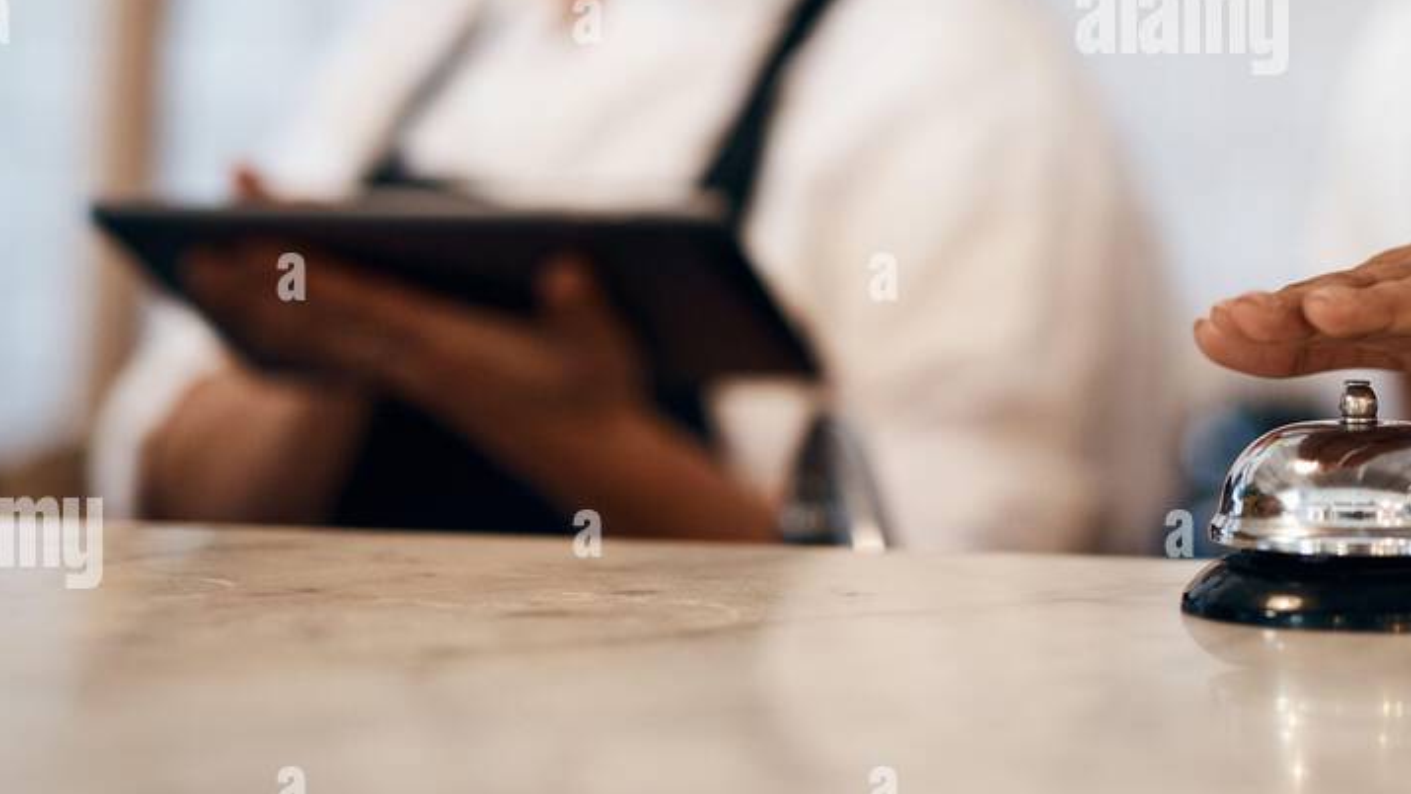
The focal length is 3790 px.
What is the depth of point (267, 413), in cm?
172.4
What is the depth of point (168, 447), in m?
1.744
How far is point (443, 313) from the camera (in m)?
1.600
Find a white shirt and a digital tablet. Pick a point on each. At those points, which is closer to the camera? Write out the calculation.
White shirt: pixel (849, 200), depth ≈ 177.1 cm
Digital tablet: pixel (500, 263), depth ≈ 151.9 cm
Depths: 151.9 < 177.1
Answer: digital tablet
